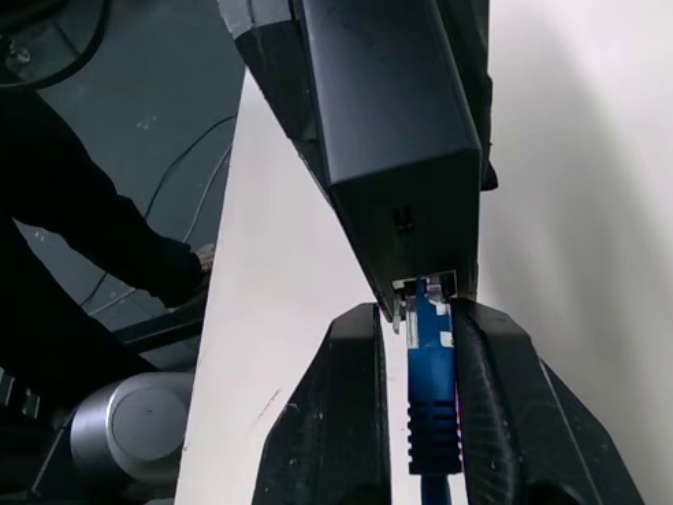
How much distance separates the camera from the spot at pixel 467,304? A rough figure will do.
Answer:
9 centimeters
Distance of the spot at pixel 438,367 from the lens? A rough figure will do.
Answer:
9 centimeters
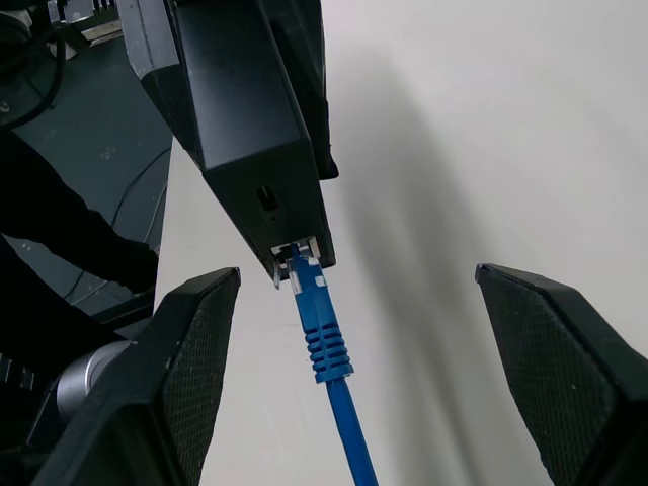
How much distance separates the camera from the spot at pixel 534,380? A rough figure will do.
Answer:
8 centimeters
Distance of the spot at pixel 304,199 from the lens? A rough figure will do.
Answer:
9 centimeters
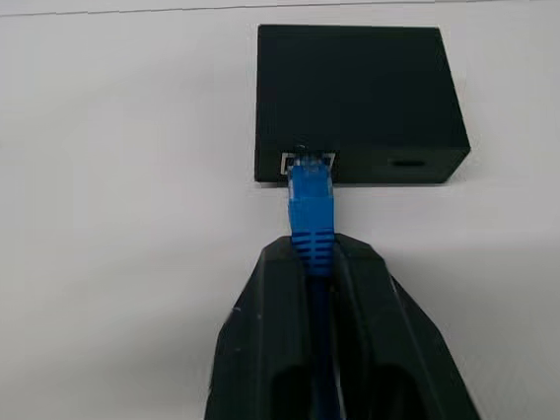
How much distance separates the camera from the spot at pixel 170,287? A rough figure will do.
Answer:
10 centimeters
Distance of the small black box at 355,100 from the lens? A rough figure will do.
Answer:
10 centimeters
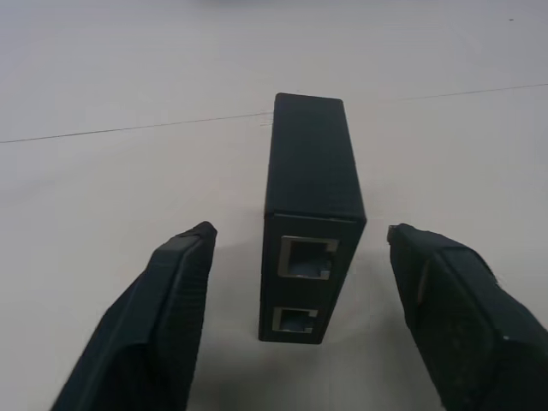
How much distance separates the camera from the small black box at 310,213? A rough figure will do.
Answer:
7 centimeters
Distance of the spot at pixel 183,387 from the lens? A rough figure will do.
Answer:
7 centimeters
